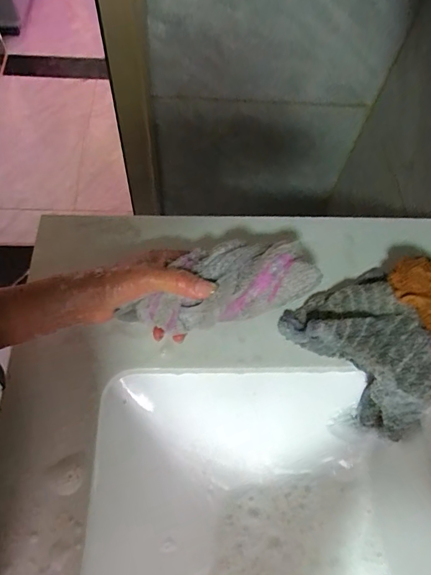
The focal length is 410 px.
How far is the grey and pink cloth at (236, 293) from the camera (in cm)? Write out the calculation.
Edge pixels: (116, 316), (315, 263)
Actual size ~ 18.6 cm
Size in the image = sqrt((315 - 116)**2 + (316 - 263)**2) = 206 px
Distance = focal length * actual size / size in the image = 410 * 18.6 / 206 = 37.0 cm
